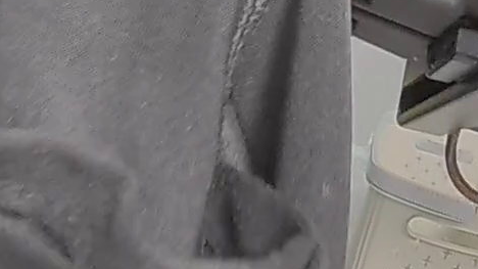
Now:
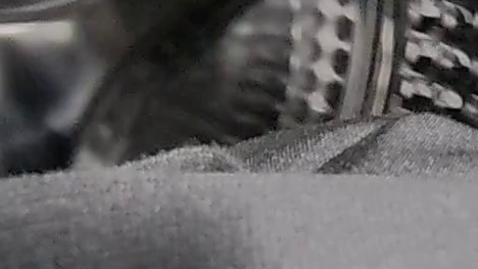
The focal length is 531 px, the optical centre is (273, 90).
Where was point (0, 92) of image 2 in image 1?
out of view
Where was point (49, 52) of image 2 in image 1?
out of view
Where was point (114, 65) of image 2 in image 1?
out of view
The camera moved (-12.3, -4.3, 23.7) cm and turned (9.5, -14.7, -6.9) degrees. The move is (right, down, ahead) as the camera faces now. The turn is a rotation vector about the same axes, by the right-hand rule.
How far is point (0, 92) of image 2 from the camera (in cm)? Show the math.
Same point in image 1: out of view, so can't triangulate
Estimated depth ≈ 23.6 cm
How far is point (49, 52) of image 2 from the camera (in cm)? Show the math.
Same point in image 1: out of view, so can't triangulate
Estimated depth ≈ 24.2 cm
